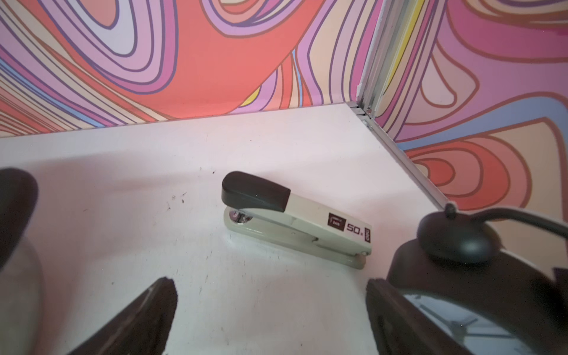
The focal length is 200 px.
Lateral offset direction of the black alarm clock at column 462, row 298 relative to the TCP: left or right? right
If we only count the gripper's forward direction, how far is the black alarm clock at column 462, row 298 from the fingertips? 6 mm
